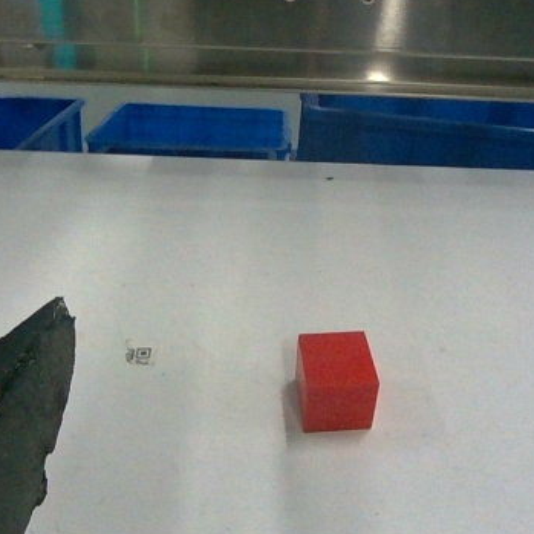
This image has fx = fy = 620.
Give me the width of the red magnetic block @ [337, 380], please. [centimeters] Approximately 3.9 centimeters
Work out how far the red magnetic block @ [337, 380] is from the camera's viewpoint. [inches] Approximately 11.6 inches
